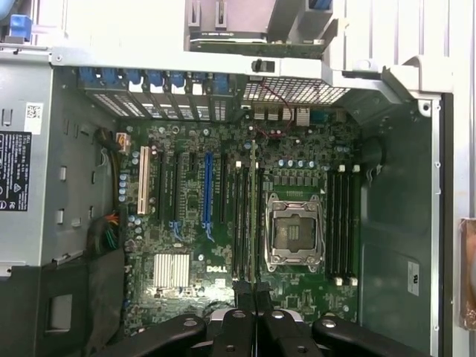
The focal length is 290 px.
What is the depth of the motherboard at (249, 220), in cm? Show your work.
Physical size: about 30.7 cm
Endpoints: (126, 226), (359, 215)
Size in pixels = sqrt((359 - 126)^2 + (226 - 215)^2) = 233 px
Distance from the camera = focal length * physical size / size in pixels = 290 * 30.7 / 233 = 38.2 cm
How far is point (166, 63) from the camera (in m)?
0.24
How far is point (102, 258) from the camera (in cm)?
29.3
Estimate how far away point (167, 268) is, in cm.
37.1
